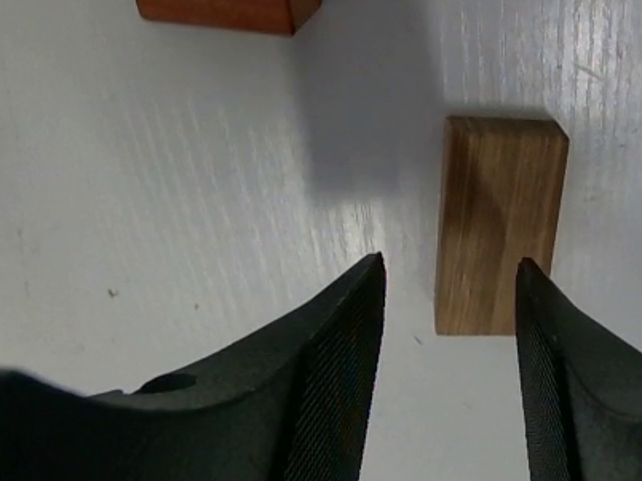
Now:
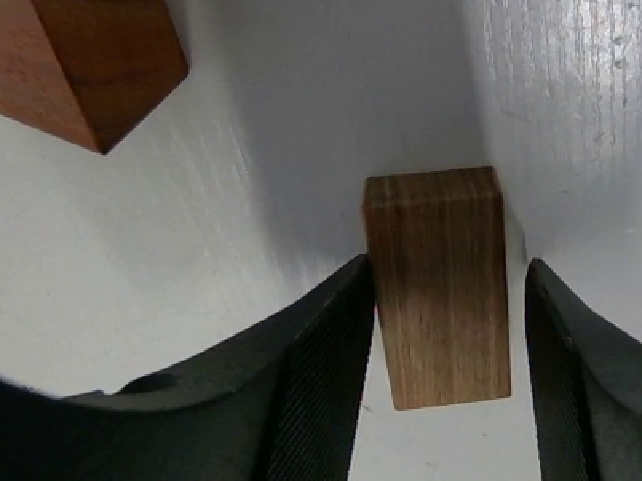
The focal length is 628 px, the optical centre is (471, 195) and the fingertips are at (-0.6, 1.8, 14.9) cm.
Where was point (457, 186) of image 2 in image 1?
[530, 128]
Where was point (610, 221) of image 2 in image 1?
out of view
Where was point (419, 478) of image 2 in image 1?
[451, 414]
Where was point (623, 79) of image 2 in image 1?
out of view
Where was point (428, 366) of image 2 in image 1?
[475, 294]
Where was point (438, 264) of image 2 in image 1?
[504, 195]
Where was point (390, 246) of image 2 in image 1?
[466, 171]
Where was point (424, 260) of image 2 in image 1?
[493, 189]
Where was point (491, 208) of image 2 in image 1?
[558, 149]
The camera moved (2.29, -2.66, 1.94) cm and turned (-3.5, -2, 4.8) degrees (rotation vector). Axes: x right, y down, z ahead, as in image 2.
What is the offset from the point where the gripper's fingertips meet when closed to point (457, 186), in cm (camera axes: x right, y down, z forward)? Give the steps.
Same point in image 1: (530, 128)
Lens distortion: small
Without the rotation = (530, 128) rotated by (3.5, 2, -4.8) degrees = (545, 83)
Disparity in y = 83 − 186 = -103 px
Pixels from centre = 83 − 195 = -112 px
Depth = (focal length × move down − pixels from centre × move ahead) / disparity = (628 × (-2.66) − (-112) × 1.94) / (-103) = (-1670.48 − (-217.28)) / (-103) = -1453.2 / (-103) = 14.1 cm
Right of the camera = (x − centre x) × depth / focal length = (457 − 471) × 14.1 / 628 = -0.3 cm
Down from the camera = (y − centre y) × depth / focal length = (186 − 195) × 14.1 / 628 = -0.2 cm
From the fingertips = (right, down, depth) − fingertips = (-0.3, -0.2, 14.1) − (-0.6, 1.8, 14.9) = (0.3, -2.0, -0.8) cm
Between the fingers? no
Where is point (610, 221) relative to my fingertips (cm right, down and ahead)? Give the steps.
Same point in image 1: out of view, so can't triangulate
Depth ≈ 15.2 cm
Right of the camera = (x − centre x) × depth / focal length = (610 − 471) × 15.2 / 628 = 3.4 cm
Down from the camera = (y − centre y) × depth / focal length = (221 − 195) × 15.2 / 628 = 0.6 cm
From the fingertips = (right, down, depth) − fingertips = (3.4, 0.6, 15.2) − (-0.6, 1.8, 14.9) = (4.0, -1.2, 0.3) cm
Between the fingers? maybe
